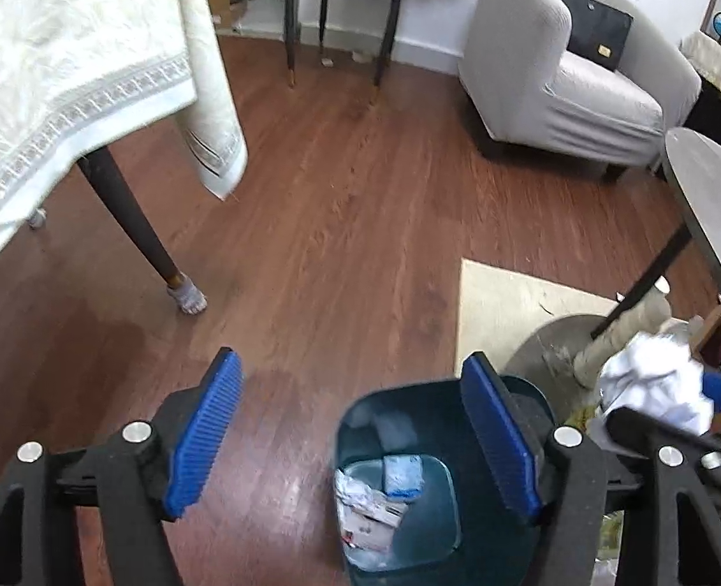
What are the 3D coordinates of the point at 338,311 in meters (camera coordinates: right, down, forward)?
(-0.040, 0.035, 0.732)

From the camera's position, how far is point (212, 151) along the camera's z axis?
403 mm

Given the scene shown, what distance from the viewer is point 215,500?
503 mm

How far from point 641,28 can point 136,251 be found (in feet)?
5.50

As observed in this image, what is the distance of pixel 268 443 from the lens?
57.2cm

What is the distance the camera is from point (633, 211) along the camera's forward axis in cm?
110.1

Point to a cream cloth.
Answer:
[2,55]

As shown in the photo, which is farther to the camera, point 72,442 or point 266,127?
point 266,127

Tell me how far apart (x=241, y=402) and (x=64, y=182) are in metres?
0.81

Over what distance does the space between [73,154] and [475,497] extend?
636 mm

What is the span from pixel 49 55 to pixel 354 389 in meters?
0.61

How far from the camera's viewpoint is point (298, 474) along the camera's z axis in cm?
55.1

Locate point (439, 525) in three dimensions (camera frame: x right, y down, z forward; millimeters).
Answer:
(122, 360, 520)

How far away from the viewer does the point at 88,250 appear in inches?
28.25

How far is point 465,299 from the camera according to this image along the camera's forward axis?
78.6 cm

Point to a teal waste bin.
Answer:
[362, 416]

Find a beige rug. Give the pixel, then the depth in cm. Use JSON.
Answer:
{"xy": [512, 304], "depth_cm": 79.5}

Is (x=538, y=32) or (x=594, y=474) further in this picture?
(x=538, y=32)

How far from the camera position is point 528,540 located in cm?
36.6

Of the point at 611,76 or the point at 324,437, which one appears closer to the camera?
the point at 324,437

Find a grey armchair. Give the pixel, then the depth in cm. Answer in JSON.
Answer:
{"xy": [563, 74], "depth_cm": 80.5}
